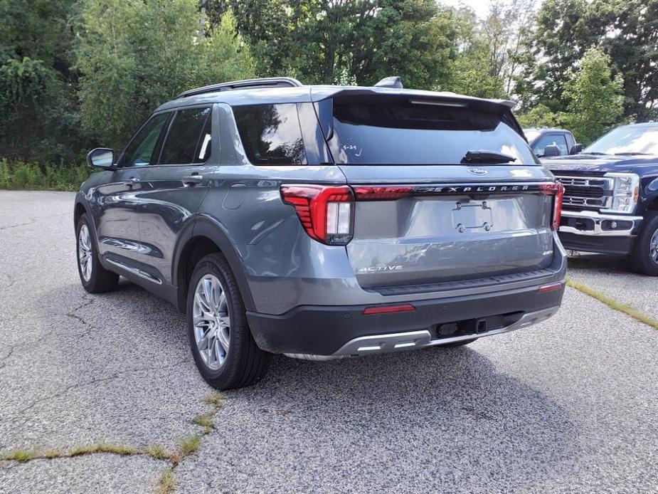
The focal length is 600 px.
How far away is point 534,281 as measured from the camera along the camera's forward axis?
3580mm

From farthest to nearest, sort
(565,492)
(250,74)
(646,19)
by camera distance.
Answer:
(646,19) → (250,74) → (565,492)

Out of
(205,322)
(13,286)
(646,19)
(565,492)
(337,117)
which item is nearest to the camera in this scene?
(565,492)

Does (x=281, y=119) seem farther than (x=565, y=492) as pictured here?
Yes

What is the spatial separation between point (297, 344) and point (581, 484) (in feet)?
4.85

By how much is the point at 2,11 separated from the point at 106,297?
2374 centimetres

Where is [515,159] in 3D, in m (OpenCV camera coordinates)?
(1.16, -0.55, 3.77)

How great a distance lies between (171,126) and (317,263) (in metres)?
2.38

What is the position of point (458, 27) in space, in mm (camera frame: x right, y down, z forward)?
(7585, -12858, 35375)

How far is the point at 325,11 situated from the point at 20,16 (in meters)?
15.1

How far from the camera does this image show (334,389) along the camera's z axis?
150 inches

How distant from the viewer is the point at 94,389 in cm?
373

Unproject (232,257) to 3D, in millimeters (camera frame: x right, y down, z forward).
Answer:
(-545, 58, 3402)

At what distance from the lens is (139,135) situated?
5.29m

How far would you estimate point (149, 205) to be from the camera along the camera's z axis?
4.67 meters

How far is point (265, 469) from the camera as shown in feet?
9.26

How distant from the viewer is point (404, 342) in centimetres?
310

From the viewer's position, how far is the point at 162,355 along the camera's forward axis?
4.38 metres

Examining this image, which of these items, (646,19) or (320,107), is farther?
(646,19)

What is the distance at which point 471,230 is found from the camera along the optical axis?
3.35 metres

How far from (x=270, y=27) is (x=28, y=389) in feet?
103

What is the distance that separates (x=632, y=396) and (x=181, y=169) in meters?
3.34

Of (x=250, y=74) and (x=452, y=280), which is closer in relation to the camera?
(x=452, y=280)
